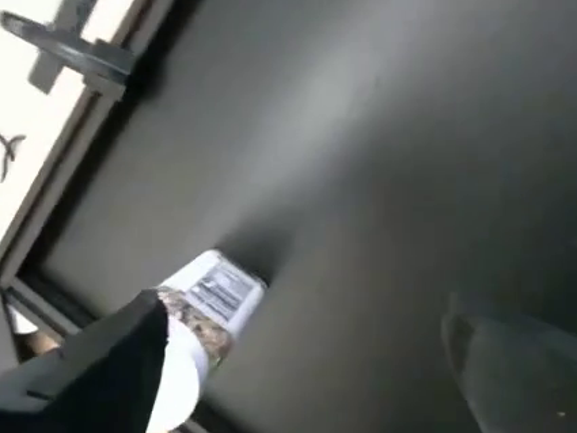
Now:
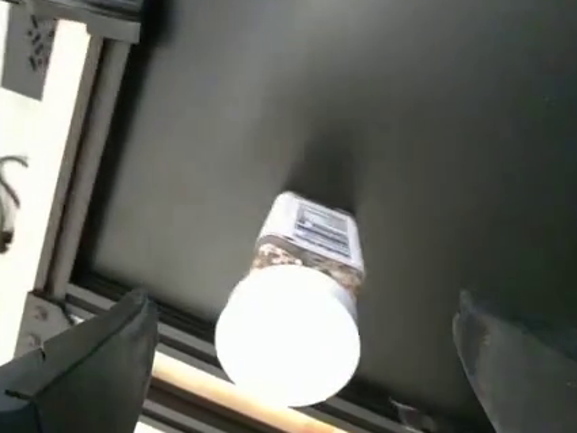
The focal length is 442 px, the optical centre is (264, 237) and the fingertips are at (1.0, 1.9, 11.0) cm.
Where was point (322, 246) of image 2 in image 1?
[209, 305]
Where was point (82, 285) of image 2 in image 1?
[25, 281]
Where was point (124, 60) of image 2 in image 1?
[107, 111]
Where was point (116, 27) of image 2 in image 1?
[105, 86]
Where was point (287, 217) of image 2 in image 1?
[195, 274]
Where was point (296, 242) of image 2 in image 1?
[187, 297]
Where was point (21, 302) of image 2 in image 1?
out of view
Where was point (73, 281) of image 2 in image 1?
[19, 276]
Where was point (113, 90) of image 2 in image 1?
[90, 134]
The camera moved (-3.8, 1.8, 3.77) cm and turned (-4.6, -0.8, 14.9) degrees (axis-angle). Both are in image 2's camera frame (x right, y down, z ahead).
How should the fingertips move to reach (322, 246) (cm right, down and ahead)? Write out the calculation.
Same point in image 1: (209, 305)
Lens distortion: small
Corrected for the turn = (209, 305) rotated by (4.6, 0.8, -14.9) degrees = (230, 280)
Disparity in x = 230 - 322 = -92 px
Pixels from centre = 230 - 264 = -34 px
Depth = (focal length · move right - pixels from centre · move ahead) / disparity = (442 · (-3.8) - (-34) · 3.77) / (-92) = (-1679.6 - (-128.18)) / (-92) = -1551.42 / (-92) = 16.9 cm
Right of the camera = (x - centre x) · depth / focal length = (322 - 264) · 16.9 / 442 = 2.2 cm
Down from the camera = (y - centre y) · depth / focal length = (246 - 237) · 16.9 / 442 = 0.3 cm
From the fingertips = (right, down, depth) - fingertips = (2.2, 0.3, 16.9) - (1.0, 1.9, 11.0) = (1.2, -1.6, 5.9) cm
Is that point where the fingertips would close? no
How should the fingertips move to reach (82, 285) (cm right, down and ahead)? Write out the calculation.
Same point in image 1: (25, 281)
Lens distortion: small
Corrected for the turn = (25, 281) rotated by (4.6, 0.8, -14.9) degrees = (50, 304)
Disparity in x = 50 - 82 = -32 px
Pixels from centre = 50 - 264 = -214 px
Depth = (focal length · move right - pixels from centre · move ahead) / disparity = (442 · (-3.8) - (-214) · 3.77) / (-32) = (-1679.6 - (-806.78)) / (-32) = -872.82 / (-32) = 27.3 cm
Right of the camera = (x - centre x) · depth / focal length = (82 - 264) · 27.3 / 442 = -11.2 cm
Down from the camera = (y - centre y) · depth / focal length = (285 - 237) · 27.3 / 442 = 3.0 cm
From the fingertips = (right, down, depth) - fingertips = (-11.2, 3.0, 27.3) - (1.0, 1.9, 11.0) = (-12.2, 1.1, 16.3) cm
Is that point where the fingertips would close? no
